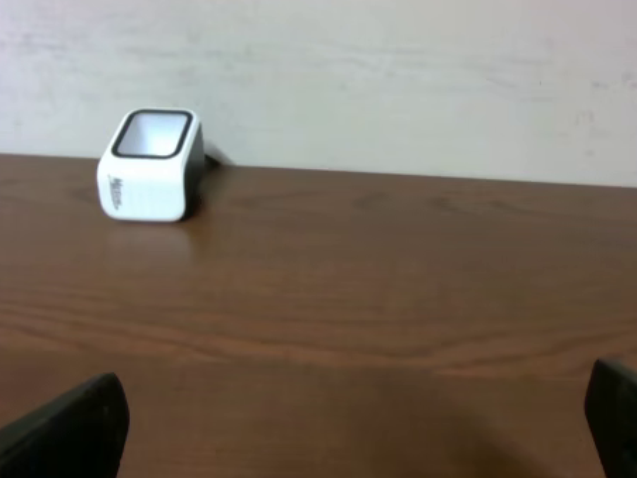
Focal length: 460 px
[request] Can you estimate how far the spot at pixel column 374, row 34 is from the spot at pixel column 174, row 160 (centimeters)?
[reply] 26.8 cm.
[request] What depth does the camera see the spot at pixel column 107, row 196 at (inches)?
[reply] 18.8 in.
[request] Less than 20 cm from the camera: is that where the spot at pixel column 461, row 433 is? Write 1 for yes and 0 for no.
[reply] 0
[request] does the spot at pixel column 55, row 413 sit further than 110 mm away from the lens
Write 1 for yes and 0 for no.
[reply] 0
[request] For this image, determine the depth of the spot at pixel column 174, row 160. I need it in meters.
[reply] 0.470 m.
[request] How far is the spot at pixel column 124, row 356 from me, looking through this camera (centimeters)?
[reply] 32.6 cm.
